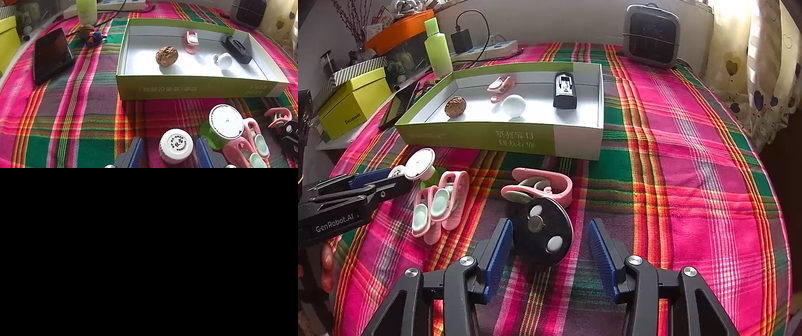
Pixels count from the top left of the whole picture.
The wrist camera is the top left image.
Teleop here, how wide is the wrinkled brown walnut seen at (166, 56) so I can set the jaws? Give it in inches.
1.2 inches
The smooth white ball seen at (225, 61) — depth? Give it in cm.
19.3 centimeters
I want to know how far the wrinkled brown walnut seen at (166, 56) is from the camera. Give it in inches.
6.9 inches
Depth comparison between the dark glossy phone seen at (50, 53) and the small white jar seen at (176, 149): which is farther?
the dark glossy phone
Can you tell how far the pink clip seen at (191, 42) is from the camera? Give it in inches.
8.1 inches
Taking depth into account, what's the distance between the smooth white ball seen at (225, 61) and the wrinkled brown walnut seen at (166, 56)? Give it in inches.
3.3 inches
